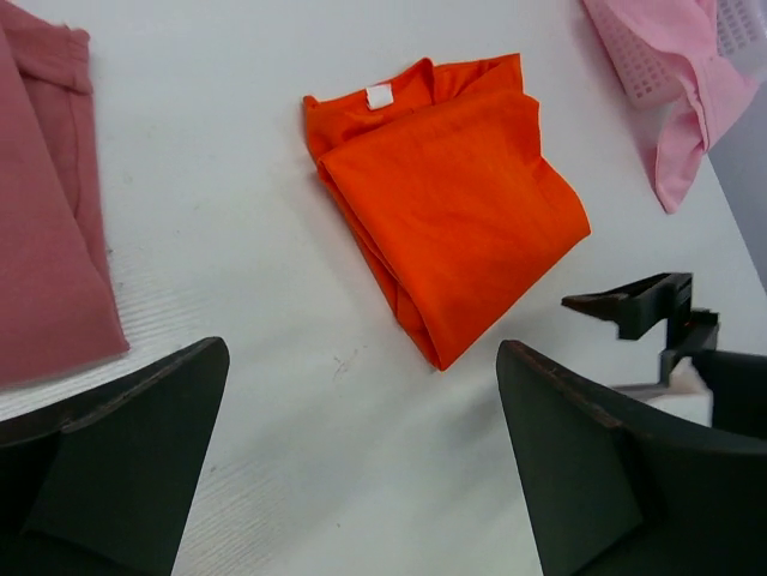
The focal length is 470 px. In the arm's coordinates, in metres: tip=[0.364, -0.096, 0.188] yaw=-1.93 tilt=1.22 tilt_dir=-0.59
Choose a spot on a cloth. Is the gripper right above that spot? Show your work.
Cloth: pixel (459, 215)
Spot straight below the gripper: (222, 384)
Offset right in the picture ≈ 0.161 m
Offset up in the picture ≈ 0.137 m
Picture right, in the arm's axes = (cos(yaw), sin(yaw)) = (cos(-1.93), sin(-1.93)) = (-0.352, -0.936)
Picture up, in the arm's axes = (-sin(yaw), cos(yaw)) = (0.936, -0.352)
Move = offset right × picture right + offset up × picture up = 0.161 × (-0.352, -0.936) + 0.137 × (0.936, -0.352) = (0.072, -0.199) m
Target = tip + move = (0.364, -0.096) + (0.072, -0.199) = (0.436, -0.295) m
Length of the move = √(0.072² + (-0.199)²) = 0.212 m
Lined up (within 0.02 m)? 0.212 ≥ 0.02, so no
